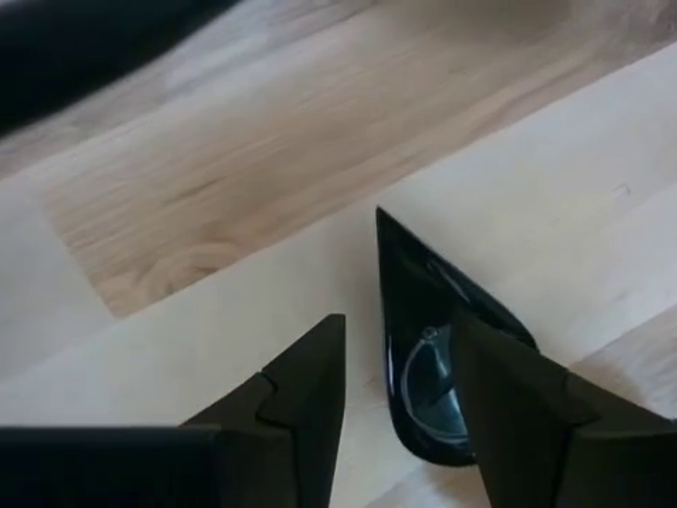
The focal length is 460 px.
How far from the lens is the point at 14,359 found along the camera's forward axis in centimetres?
12.7

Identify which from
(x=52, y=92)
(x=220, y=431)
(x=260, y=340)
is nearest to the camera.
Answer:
(x=220, y=431)

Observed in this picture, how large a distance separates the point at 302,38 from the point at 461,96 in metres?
0.048

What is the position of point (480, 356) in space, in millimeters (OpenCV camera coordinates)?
(27, 19, 85)

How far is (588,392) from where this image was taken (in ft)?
0.214

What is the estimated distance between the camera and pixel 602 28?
0.443ft

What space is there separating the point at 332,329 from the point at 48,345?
85 mm

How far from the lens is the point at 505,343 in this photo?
0.282 feet

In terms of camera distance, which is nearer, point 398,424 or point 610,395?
point 610,395

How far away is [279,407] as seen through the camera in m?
0.063

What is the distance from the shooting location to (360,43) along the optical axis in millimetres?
124

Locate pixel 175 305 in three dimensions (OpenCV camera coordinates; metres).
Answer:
(-0.046, 0.015, 0.132)

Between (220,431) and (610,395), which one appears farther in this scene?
(610,395)

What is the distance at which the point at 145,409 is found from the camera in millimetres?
137

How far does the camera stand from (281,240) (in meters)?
0.133

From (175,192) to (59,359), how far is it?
0.186 ft

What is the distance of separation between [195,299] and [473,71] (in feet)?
0.340

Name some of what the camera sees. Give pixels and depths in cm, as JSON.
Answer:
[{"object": "small teardrop plate", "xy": [432, 370], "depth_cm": 14.3}]
